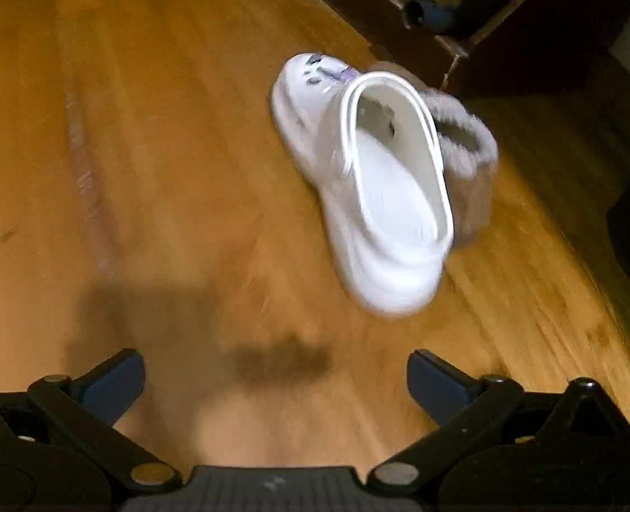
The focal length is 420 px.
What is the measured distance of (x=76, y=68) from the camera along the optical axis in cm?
41.0

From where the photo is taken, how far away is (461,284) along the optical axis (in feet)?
1.276

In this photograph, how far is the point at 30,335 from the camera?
0.254m

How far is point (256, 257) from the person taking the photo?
1.127 ft

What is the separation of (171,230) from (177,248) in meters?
0.019

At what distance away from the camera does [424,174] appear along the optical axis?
0.319 m

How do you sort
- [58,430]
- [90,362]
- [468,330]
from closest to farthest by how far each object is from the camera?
[58,430], [90,362], [468,330]

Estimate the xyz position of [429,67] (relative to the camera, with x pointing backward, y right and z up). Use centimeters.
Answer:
(-49.2, 15.4, 24.7)

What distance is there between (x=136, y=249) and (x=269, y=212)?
0.122 m

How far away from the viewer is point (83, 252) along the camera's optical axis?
0.301 m

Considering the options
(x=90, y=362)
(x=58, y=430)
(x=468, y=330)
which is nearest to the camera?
(x=58, y=430)

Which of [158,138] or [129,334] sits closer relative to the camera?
[129,334]

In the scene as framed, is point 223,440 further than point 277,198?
No

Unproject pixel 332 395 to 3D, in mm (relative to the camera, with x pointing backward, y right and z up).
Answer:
(-300, 14, -104)

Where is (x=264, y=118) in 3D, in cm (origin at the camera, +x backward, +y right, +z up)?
(-43.3, -5.3, 14.9)

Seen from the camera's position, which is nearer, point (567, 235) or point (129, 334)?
point (129, 334)

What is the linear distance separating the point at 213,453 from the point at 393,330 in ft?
0.577

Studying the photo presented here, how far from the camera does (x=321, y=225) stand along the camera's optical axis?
0.378 meters

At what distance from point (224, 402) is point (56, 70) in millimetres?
438

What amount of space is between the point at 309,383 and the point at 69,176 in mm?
282

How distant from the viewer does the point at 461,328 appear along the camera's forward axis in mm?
363

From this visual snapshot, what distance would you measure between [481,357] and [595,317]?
0.210m

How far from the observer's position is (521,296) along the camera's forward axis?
40.7 centimetres
